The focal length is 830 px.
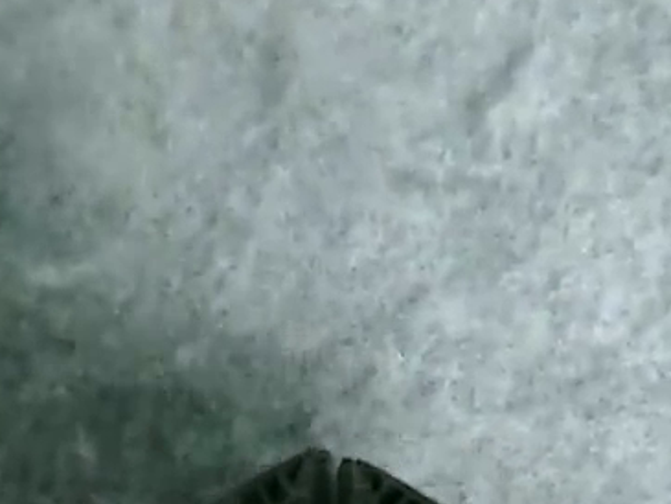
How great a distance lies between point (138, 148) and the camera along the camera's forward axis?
0.140 metres

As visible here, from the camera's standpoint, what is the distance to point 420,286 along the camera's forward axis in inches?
5.23

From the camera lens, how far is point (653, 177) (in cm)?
13.4

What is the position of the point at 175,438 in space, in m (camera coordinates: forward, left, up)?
(0.132, 0.025, -0.030)

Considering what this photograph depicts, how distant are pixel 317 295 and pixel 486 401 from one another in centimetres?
3.2

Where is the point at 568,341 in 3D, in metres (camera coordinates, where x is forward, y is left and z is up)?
(0.130, -0.038, -0.014)

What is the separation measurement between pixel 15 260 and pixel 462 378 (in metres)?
0.074

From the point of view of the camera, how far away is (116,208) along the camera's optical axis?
13.8cm

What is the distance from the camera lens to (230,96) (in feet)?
0.465

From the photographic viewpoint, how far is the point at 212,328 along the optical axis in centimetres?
13.4

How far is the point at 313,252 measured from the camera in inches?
5.31

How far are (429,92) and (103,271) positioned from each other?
61 millimetres

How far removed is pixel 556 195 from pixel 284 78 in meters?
0.049

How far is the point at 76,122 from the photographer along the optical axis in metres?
0.142

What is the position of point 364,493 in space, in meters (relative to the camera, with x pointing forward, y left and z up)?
(0.108, -0.004, -0.032)

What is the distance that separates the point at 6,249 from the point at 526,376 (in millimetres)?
86

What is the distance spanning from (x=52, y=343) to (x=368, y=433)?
0.173 feet

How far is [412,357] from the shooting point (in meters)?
0.132
